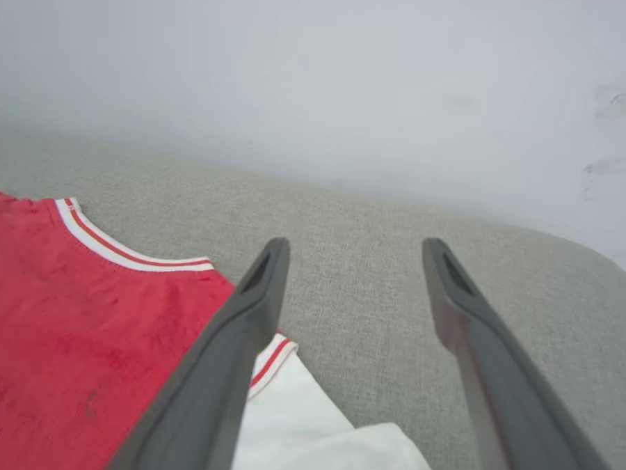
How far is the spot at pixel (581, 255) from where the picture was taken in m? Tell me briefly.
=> About 0.323 m from the camera.
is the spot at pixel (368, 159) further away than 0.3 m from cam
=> yes
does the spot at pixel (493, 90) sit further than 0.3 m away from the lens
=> yes
